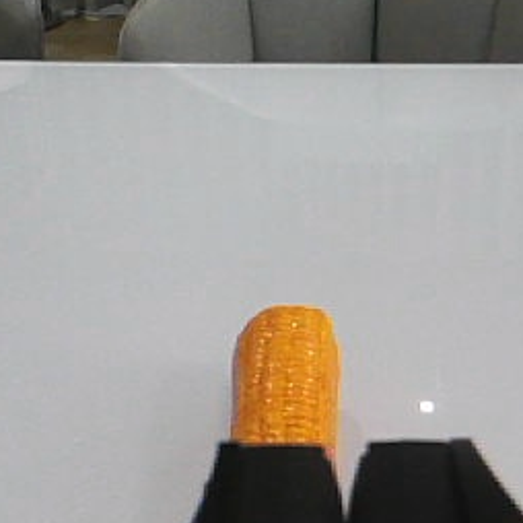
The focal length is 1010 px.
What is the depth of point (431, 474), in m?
0.112
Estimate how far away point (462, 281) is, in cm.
53.4
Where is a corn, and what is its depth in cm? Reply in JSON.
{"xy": [285, 377], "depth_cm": 37.3}
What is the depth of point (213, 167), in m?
0.678
